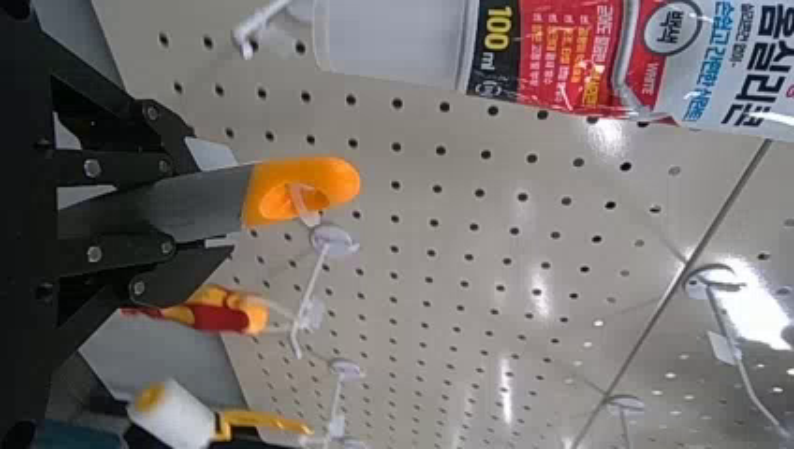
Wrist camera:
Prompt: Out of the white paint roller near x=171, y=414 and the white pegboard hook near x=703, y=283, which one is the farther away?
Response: The white paint roller

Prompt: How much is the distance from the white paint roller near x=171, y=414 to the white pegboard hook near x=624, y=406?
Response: Approx. 43.0 cm

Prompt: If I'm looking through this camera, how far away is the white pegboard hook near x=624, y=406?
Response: Approx. 40.1 cm

